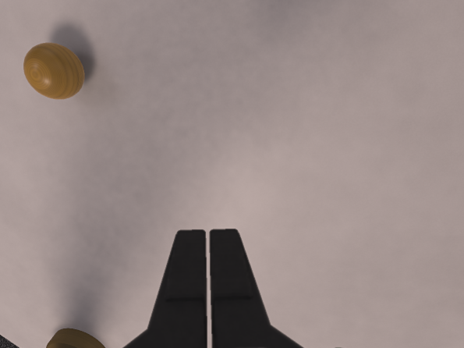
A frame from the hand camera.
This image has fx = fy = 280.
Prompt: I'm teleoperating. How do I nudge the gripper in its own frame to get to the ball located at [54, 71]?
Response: 104 mm left; 62 mm up; 130 mm forward

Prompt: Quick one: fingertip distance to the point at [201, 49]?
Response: 160 mm

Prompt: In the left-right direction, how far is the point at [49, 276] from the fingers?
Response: 200 mm left

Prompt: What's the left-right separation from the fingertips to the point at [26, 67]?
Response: 124 mm left

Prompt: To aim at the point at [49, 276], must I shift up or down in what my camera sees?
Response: down

